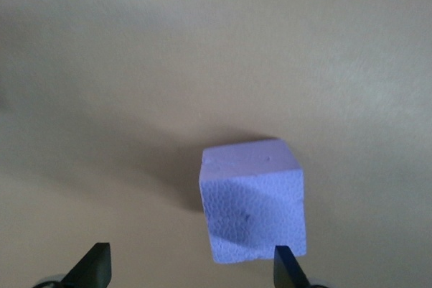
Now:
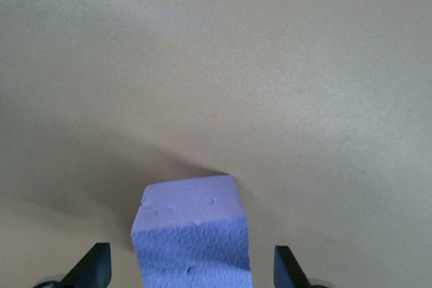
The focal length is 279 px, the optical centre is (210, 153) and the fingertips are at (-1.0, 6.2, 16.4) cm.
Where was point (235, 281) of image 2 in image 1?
[289, 230]
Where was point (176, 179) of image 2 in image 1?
[231, 143]
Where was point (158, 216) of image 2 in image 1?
[220, 170]
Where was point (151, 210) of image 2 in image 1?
[213, 166]
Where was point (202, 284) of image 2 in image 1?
[259, 230]
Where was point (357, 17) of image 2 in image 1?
out of view
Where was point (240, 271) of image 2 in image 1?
[295, 220]
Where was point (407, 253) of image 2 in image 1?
out of view
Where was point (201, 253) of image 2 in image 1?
[260, 202]
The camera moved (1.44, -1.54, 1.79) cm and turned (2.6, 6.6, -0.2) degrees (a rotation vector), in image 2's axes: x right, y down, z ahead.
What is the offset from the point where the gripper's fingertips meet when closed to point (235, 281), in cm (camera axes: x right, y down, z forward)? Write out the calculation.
In image 1: (289, 230)
Lens distortion: small
Corrected for the turn = (289, 230) rotated by (-2.6, -6.6, 0.2) degrees = (256, 242)
Shift in y = 242 - 281 = -39 px
Pixels from centre = 242 - 153 = 89 px
Depth = (focal length × move down - pixels from centre × move ahead) / shift = (279 × (-1.54) - 89 × 1.79) / (-39) = (-429.66 - 159.31) / (-39) = -588.97 / (-39) = 15.1 cm
Right of the camera = (x - centre x) × depth / focal length = (235 - 210) × 15.1 / 279 = 1.4 cm
Down from the camera = (y - centre y) × depth / focal length = (281 - 153) × 15.1 / 279 = 6.9 cm
Offset = (right, down, depth) - fingertips = (1.4, 6.9, 15.1) - (-1.0, 6.2, 16.4) = (2.4, 0.7, -1.3) cm
Is that point where the fingertips would close? maybe
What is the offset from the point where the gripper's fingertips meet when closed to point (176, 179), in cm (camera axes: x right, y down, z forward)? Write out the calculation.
In image 1: (231, 143)
Lens distortion: small
Corrected for the turn = (231, 143) rotated by (-2.6, -6.6, 0.2) degrees = (199, 156)
Shift in x = 199 - 176 = 23 px
Pixels from centre = 199 - 210 = -11 px
Depth = (focal length × move right - pixels from centre × move ahead) / shift = (279 × 1.44 - (-11) × 1.79) / 23 = (401.76 - (-19.69)) / 23 = 421.45 / 23 = 18.3 cm
Right of the camera = (x - centre x) × depth / focal length = (176 - 210) × 18.3 / 279 = -2.2 cm
Down from the camera = (y - centre y) × depth / focal length = (179 - 153) × 18.3 / 279 = 1.7 cm
Offset = (right, down, depth) - fingertips = (-2.2, 1.7, 18.3) - (-1.0, 6.2, 16.4) = (-1.2, -4.5, 1.9) cm
Is that point where the fingertips would close? no
